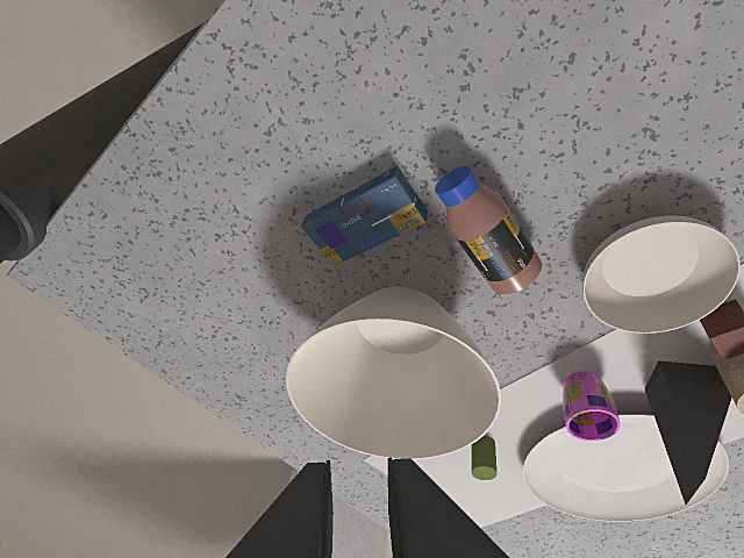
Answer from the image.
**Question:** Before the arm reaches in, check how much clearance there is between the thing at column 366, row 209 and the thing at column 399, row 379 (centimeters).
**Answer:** 3.6 centimeters

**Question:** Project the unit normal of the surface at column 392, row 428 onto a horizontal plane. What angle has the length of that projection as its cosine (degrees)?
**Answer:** 24°

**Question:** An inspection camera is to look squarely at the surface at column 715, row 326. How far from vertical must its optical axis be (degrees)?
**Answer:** 90°

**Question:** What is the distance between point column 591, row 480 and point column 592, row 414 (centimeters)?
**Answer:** 15.6 centimeters

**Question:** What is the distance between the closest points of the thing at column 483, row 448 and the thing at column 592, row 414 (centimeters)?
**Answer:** 10.8 centimeters

